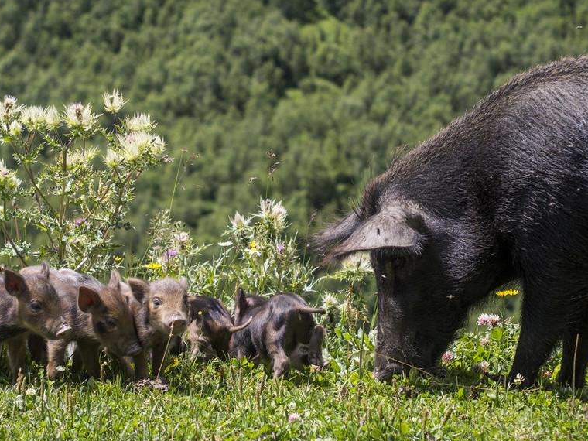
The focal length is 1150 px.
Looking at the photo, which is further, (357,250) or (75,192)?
(75,192)

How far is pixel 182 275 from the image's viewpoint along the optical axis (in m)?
8.54

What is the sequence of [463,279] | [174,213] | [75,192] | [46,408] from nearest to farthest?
1. [46,408]
2. [463,279]
3. [75,192]
4. [174,213]

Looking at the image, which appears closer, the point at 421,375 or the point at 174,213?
the point at 421,375

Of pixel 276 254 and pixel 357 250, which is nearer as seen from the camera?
pixel 357 250

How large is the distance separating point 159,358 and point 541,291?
2243mm

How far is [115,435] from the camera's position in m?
5.50

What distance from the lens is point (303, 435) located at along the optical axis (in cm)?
553

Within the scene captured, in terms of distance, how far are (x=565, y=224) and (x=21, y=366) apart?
10.6 feet

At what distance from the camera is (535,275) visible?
660 centimetres

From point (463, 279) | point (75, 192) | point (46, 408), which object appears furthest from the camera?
point (75, 192)

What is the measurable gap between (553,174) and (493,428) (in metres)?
1.56

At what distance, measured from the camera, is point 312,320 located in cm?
723

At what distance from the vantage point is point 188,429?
5.58 metres

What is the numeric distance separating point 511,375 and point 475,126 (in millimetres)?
1497

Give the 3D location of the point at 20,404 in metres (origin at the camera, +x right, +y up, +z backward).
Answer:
(-1.42, -0.95, -5.99)

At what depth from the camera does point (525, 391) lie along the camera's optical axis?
6.31 metres

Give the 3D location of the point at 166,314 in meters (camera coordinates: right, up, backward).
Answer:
(-0.72, -0.53, -6.54)

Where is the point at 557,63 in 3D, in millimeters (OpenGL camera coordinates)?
(1625, 972, -7131)

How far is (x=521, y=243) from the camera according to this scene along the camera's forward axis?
664 centimetres

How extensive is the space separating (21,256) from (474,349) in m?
3.16

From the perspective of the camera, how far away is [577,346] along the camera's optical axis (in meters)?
6.75

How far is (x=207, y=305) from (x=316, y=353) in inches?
30.8
